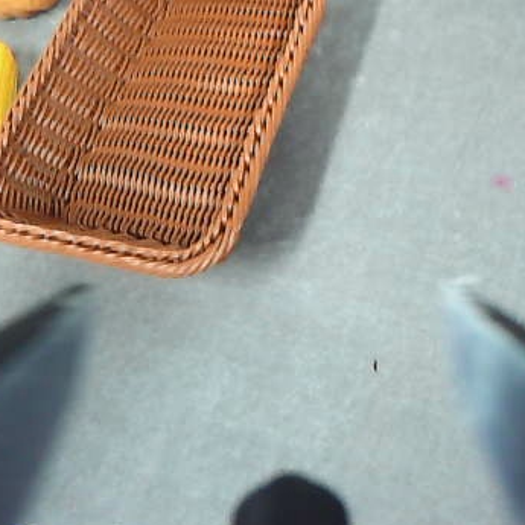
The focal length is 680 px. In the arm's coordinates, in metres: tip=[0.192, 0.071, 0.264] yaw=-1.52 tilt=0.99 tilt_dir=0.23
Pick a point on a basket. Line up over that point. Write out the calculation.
Basket: at (166, 78)
Spot straight below the gripper: (413, 503)
Offset right in the picture: about -0.152 m
Offset up in the picture: about 0.288 m
Picture right, in the arm's axes = (cos(yaw), sin(yaw)) = (cos(-1.52), sin(-1.52)) = (0.051, -0.999)
Picture up, in the arm's axes = (-sin(yaw), cos(yaw)) = (0.999, 0.051)
Move = offset right * picture right + offset up * picture up = -0.152 * (0.051, -0.999) + 0.288 * (0.999, 0.051) = (0.280, 0.167) m
New position = tip + move = (0.192, 0.071) + (0.280, 0.167) = (0.472, 0.238) m
Length of the move = sqrt(0.280^2 + 0.167^2) = 0.326 m
Already lined up (within 0.02 m)? 0.326 >= 0.02, so no
